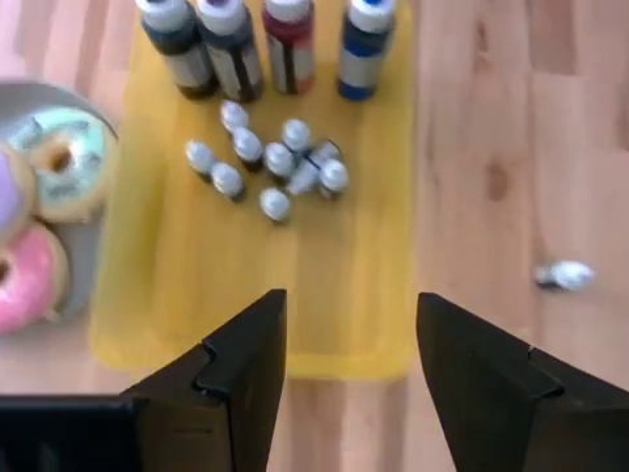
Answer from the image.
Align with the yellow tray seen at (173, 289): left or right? Left, as far as I can tell.
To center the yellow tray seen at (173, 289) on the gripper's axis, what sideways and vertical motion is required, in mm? Go 118 mm to the left and 83 mm down.
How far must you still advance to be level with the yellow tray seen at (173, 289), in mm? Approximately 180 mm.
